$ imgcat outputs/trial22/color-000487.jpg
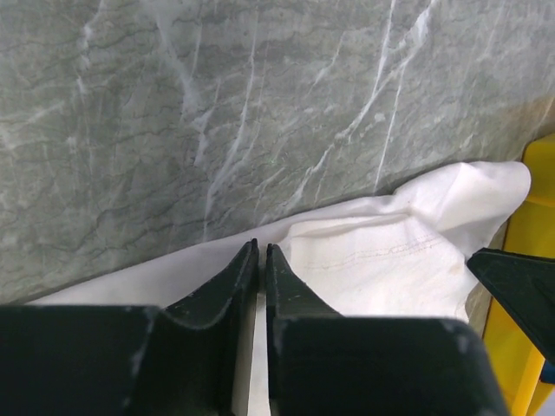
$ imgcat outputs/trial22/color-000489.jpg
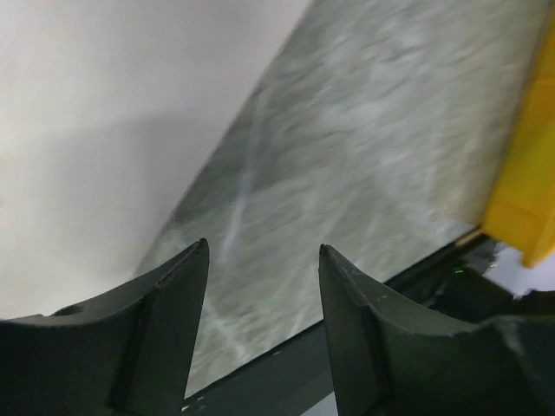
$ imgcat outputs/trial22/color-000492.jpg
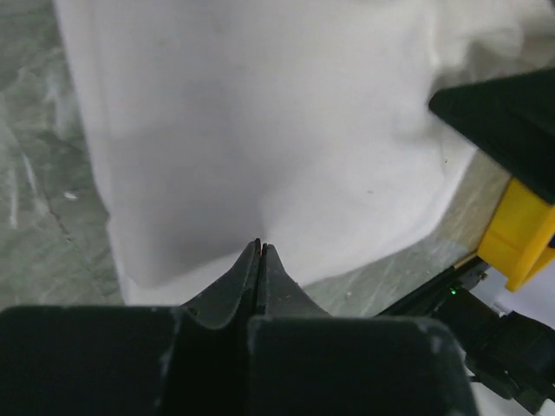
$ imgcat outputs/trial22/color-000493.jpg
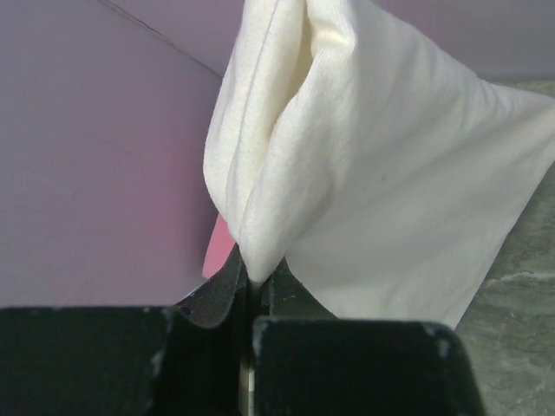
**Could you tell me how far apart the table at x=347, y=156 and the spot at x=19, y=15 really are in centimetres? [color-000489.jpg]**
16.4 cm.

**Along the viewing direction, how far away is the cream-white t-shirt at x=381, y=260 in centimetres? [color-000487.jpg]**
19.2 cm.

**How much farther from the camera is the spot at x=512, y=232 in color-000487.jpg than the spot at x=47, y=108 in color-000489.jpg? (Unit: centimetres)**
22.8 cm.

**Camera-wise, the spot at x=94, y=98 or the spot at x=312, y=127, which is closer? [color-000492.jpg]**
The spot at x=94, y=98.

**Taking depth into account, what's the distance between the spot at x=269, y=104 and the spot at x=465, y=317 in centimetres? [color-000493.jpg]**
28.5 cm.

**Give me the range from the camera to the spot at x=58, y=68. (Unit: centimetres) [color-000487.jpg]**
10.3 cm.

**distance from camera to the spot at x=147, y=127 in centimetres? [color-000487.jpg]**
12.3 cm.

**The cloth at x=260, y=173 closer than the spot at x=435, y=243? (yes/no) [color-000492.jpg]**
Yes.

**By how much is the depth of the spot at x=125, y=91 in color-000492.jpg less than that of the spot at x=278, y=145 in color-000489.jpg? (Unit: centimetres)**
5.7 cm.

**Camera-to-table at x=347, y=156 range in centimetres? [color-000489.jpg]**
20.9 cm.

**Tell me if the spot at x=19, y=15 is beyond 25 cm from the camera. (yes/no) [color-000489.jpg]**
No.

